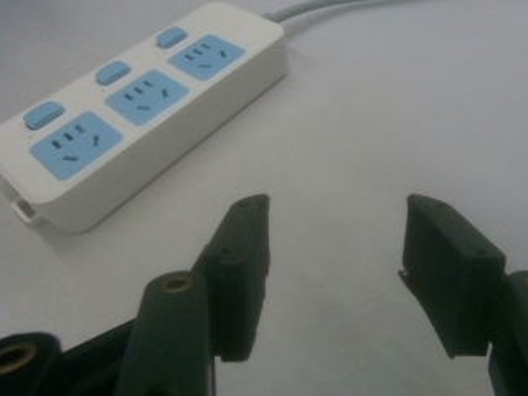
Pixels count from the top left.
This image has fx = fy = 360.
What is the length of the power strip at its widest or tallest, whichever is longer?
Around 15.9 centimetres long.
